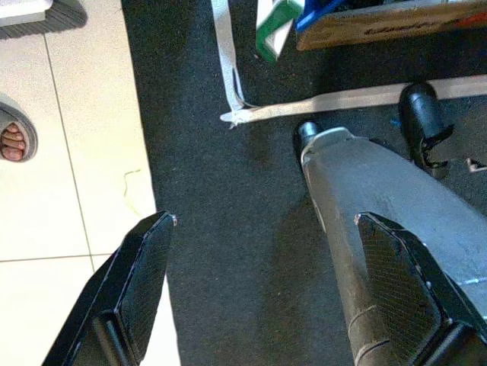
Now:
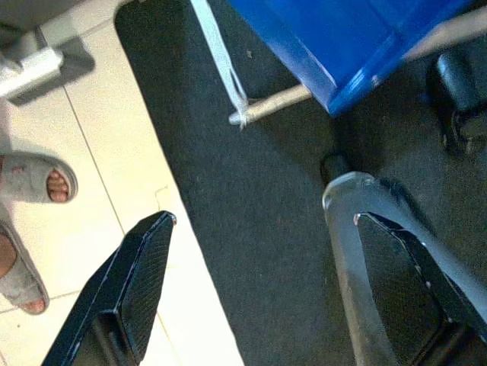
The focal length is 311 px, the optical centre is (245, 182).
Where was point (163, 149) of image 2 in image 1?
[144, 130]
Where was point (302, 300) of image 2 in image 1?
[252, 308]
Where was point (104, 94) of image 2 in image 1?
[90, 57]
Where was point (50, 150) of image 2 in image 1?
[14, 102]
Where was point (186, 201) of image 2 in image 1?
[156, 189]
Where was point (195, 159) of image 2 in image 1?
[176, 149]
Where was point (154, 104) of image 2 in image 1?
[144, 81]
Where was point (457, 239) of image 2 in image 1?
hidden
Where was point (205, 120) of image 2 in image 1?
[195, 112]
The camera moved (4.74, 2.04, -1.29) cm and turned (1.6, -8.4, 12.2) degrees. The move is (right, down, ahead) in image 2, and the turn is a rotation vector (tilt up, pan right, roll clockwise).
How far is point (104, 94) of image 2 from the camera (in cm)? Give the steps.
Same point in image 1: (90, 57)
Lens distortion: small
Without the rotation = (90, 57) rotated by (-1.6, 8.4, -12.2) degrees = (124, 103)
Shift in x = 124 − 104 = 20 px
Pixels from centre = 124 − 245 = -121 px
Depth = (focal length × move right − pixels from centre × move ahead) ÷ shift = (311 × 4.74 − (-121) × (-1.29)) ÷ 20 = (1474.14 − 156.09) ÷ 20 = 1318.05 ÷ 20 = 65.9 cm
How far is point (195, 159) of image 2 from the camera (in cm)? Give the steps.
Same point in image 1: (176, 149)
Lens distortion: small
Without the rotation = (176, 149) rotated by (-1.6, 8.4, -12.2) degrees = (218, 169)
Shift in x = 218 − 195 = 23 px
Pixels from centre = 218 − 245 = -27 px
Depth = (focal length × move right − pixels from centre × move ahead) ÷ shift = (311 × 4.74 − (-27) × (-1.29)) ÷ 23 = (1474.14 − 34.83) ÷ 23 = 1439.31 ÷ 23 = 62.6 cm
